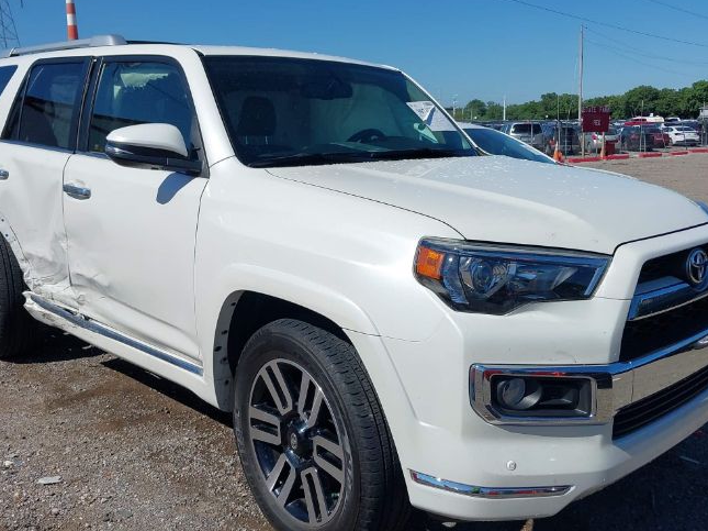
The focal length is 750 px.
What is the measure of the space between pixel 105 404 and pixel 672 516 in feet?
9.88

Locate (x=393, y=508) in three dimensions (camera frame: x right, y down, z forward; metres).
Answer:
(0.13, 0.80, 2.49)

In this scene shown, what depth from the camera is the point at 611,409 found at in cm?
230

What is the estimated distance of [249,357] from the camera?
2.86 metres

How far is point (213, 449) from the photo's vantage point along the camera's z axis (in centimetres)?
375

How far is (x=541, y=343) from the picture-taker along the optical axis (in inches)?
88.4

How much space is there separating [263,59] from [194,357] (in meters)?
1.52

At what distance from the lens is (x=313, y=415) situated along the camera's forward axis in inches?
105

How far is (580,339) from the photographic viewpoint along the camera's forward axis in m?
2.26

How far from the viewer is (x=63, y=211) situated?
395 centimetres

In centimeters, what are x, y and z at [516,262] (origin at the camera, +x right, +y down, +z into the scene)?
(50, -1, 230)

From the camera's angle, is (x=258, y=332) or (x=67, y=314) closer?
(x=258, y=332)

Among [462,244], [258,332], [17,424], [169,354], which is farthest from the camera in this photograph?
[17,424]

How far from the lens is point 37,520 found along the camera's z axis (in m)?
3.11

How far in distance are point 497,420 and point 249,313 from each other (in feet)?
3.99

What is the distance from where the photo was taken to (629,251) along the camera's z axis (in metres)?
2.40

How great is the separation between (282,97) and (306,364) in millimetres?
1507

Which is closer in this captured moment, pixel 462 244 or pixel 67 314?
pixel 462 244

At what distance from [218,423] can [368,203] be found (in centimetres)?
198

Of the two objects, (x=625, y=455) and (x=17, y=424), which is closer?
(x=625, y=455)

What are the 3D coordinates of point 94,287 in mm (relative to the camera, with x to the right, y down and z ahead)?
(-1316, 112, 3805)

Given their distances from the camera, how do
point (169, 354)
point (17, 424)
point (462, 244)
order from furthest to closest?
point (17, 424) > point (169, 354) > point (462, 244)

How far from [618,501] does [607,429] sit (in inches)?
44.5
